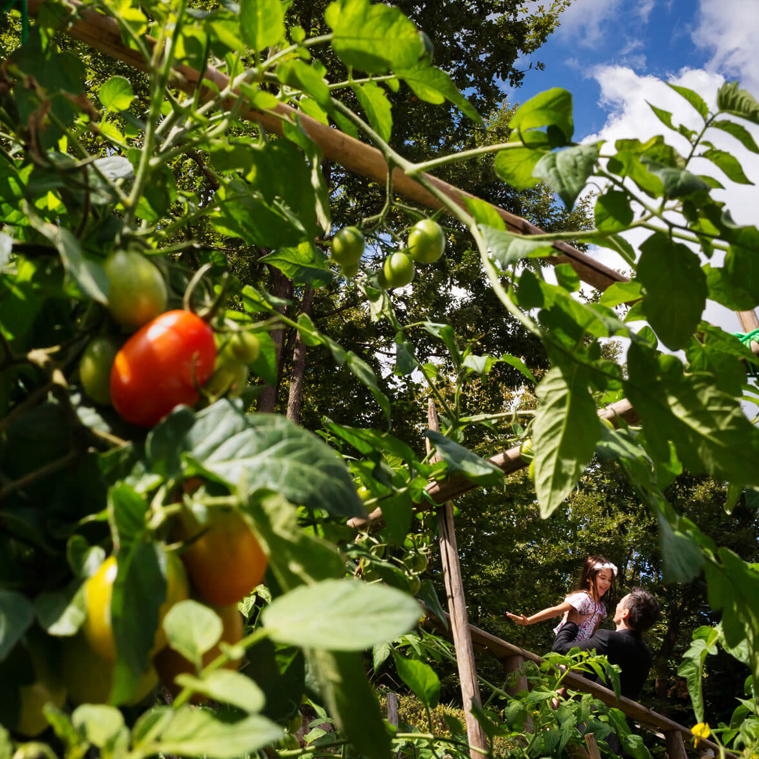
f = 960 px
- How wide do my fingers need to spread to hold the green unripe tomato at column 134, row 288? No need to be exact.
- 3 cm
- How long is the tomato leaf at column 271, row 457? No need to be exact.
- 10 cm
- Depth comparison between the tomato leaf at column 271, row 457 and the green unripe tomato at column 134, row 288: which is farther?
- The green unripe tomato
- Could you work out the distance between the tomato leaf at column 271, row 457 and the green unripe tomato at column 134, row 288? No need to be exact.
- 15 cm
